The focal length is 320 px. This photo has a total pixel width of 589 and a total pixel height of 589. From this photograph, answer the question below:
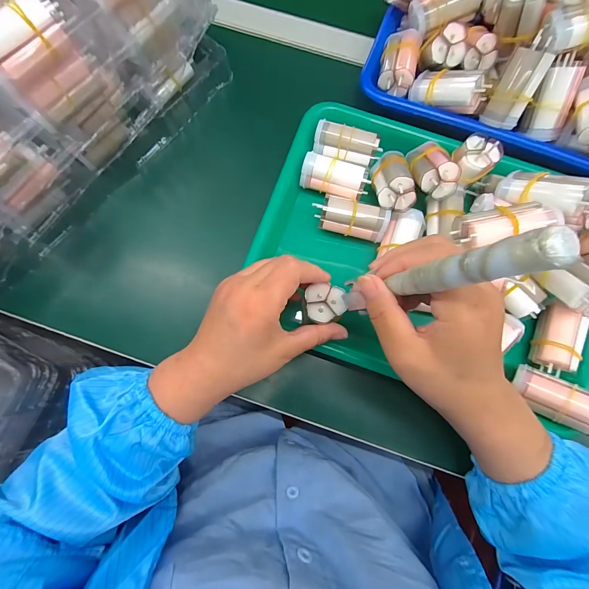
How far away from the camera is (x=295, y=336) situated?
252mm

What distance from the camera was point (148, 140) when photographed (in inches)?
13.85

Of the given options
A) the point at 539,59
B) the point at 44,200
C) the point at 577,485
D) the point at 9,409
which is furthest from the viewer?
the point at 9,409

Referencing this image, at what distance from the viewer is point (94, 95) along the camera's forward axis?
279 mm

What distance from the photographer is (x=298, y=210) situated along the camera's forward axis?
0.332 meters

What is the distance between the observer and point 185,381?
0.246m

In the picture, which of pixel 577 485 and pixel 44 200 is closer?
pixel 577 485

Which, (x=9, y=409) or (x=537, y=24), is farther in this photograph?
(x=9, y=409)

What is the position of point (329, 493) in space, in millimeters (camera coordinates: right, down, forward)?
(34, 197, 313)

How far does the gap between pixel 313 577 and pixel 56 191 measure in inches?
16.32

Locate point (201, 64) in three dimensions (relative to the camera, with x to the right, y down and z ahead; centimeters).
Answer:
(-10.5, -25.9, 35.8)

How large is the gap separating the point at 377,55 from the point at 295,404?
1.213 ft

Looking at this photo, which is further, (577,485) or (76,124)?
(76,124)

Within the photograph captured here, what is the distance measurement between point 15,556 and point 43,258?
25.1 cm

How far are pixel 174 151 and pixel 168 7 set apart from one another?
0.123 meters

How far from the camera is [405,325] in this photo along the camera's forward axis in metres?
0.200

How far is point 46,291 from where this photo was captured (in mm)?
327

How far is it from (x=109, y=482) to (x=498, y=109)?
0.460m

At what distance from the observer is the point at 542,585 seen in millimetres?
222

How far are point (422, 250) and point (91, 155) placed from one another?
340 mm

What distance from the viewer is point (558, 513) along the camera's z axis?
206mm

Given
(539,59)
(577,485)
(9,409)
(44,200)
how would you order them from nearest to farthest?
(577,485), (539,59), (44,200), (9,409)

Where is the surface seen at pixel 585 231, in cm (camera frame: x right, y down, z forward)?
(25.4, -5.5, 27.8)
